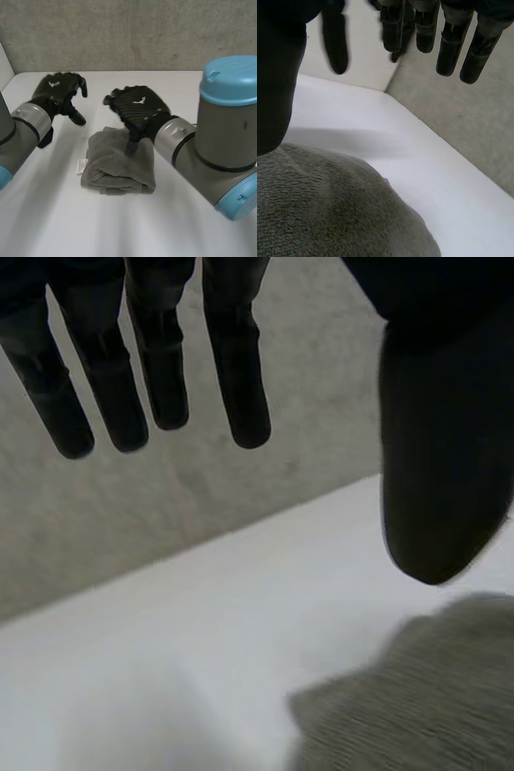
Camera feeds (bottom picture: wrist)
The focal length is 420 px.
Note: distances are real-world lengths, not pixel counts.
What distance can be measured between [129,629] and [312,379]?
514 millimetres

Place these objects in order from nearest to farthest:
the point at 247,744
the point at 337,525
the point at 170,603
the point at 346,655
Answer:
the point at 247,744, the point at 346,655, the point at 170,603, the point at 337,525

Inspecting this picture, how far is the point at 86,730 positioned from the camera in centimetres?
31.6

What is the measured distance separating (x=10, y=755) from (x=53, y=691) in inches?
2.89

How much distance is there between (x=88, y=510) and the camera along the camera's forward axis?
593mm

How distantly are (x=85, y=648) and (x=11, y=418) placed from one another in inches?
12.42

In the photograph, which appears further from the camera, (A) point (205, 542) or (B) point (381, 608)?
(A) point (205, 542)

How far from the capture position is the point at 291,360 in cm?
71.3

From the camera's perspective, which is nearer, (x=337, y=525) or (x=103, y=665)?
(x=103, y=665)

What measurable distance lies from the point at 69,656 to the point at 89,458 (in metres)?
0.278

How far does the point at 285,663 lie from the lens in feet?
1.126

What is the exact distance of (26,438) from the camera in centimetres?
54.2

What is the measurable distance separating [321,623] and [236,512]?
0.345 m

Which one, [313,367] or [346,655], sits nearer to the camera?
[346,655]

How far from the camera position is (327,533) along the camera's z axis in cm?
60.2

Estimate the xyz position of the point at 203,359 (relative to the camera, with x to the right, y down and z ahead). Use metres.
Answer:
(-0.082, -0.237, 0.641)

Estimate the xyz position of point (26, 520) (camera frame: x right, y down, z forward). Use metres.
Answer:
(-0.315, 0.010, 0.556)

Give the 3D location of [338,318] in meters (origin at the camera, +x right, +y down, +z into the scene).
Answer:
(0.143, -0.342, 0.745)

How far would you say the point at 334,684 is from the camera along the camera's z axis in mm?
307

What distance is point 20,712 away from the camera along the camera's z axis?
1.168 ft

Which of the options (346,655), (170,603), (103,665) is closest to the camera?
(346,655)

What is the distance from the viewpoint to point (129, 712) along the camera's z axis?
32.6 cm

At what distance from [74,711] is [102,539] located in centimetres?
30.5
